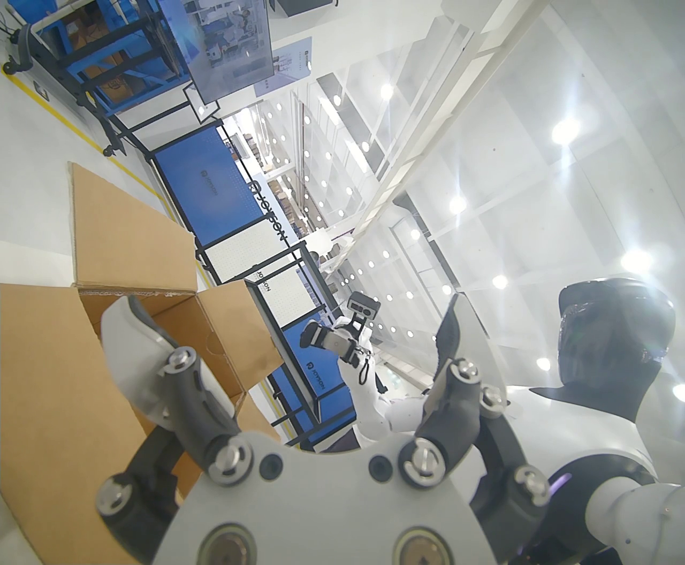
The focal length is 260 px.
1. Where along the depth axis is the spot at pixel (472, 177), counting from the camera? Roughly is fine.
4.5m, roughly.
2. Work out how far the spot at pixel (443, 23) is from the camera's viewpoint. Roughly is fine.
Close to 3.7m.
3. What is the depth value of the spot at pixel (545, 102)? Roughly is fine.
Somewhere near 3.6m.
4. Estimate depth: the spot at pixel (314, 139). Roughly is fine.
Estimated at 5.8m.
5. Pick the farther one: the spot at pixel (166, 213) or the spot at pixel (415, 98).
It would be the spot at pixel (415, 98).
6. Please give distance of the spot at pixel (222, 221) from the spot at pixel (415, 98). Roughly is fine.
It's about 3.7m.
